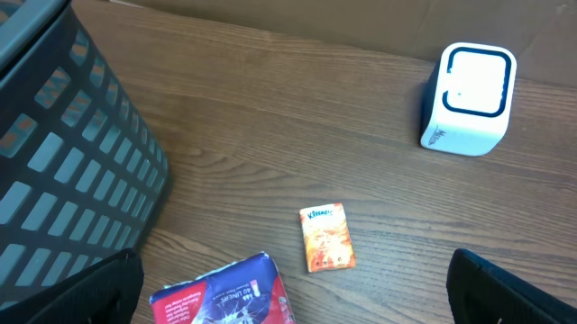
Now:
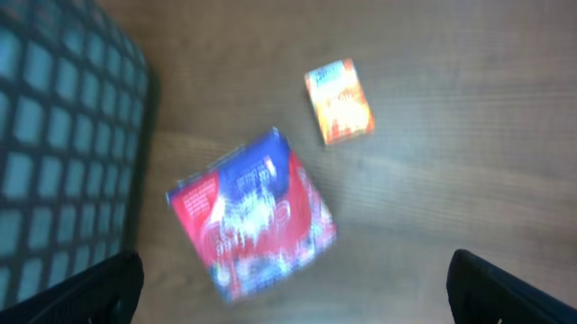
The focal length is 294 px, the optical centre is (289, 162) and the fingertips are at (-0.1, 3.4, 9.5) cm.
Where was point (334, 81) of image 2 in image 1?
[325, 220]
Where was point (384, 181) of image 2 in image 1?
[358, 317]
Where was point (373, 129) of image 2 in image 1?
[354, 265]
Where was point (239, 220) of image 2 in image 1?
out of view
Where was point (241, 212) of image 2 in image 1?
out of view
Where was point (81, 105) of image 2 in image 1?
[90, 196]
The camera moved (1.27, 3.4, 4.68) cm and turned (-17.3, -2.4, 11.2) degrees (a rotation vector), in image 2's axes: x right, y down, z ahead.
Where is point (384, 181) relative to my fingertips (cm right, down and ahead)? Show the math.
Same point in image 1: (358, 317)
Lens distortion: small, but the parallax is too slight for a reliable depth
Depth by eye ≈ 31.4 cm
Right of the camera = (x − centre x) × depth ÷ focal length = (384 − 289) × 31.4 ÷ 294 = 10.1 cm
Down from the camera = (y − centre y) × depth ÷ focal length = (181 − 162) × 31.4 ÷ 294 = 2.0 cm
Offset = (right, down, depth) − fingertips = (10.1, 2.0, 31.4) − (-0.1, 3.4, 9.5) = (10.2, -1.4, 21.9) cm
Between the fingers? no
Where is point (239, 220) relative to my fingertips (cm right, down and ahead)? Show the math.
Same point in image 1: out of view, so can't triangulate
Depth by eye ≈ 27.0 cm
Right of the camera = (x − centre x) × depth ÷ focal length = (239 − 289) × 27.0 ÷ 294 = -4.6 cm
Down from the camera = (y − centre y) × depth ÷ focal length = (220 − 162) × 27.0 ÷ 294 = 5.3 cm
Offset = (right, down, depth) − fingertips = (-4.6, 5.3, 27.0) − (-0.1, 3.4, 9.5) = (-4.5, 1.9, 17.5) cm
Between the fingers? no
